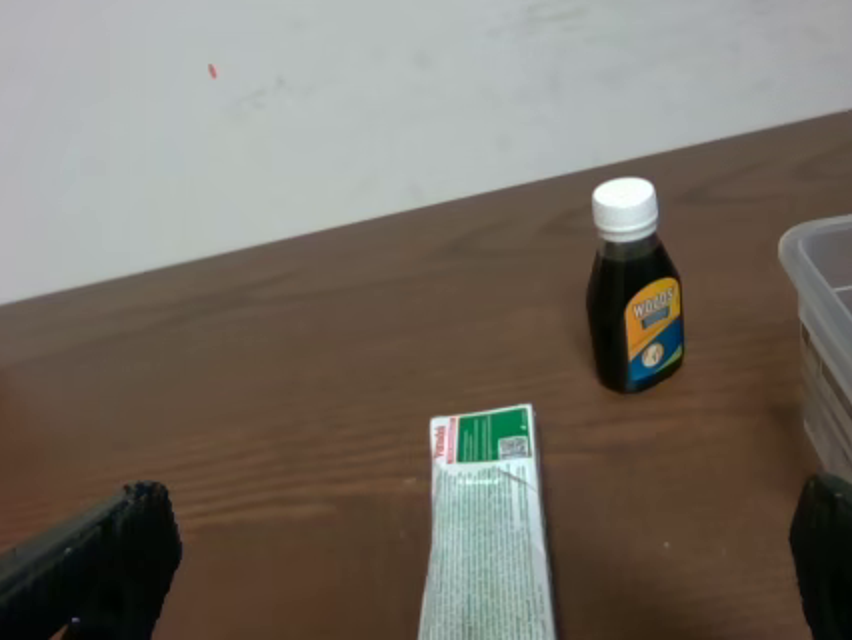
Input: Would a leftward sideways sweep of the gripper, in the camera's view, be the direction that could clip the small dark bottle seen at (637, 301)?
Output: no
Input: If I draw an arrow from the small dark bottle seen at (637, 301) to the gripper, does it point right or left?
Output: left
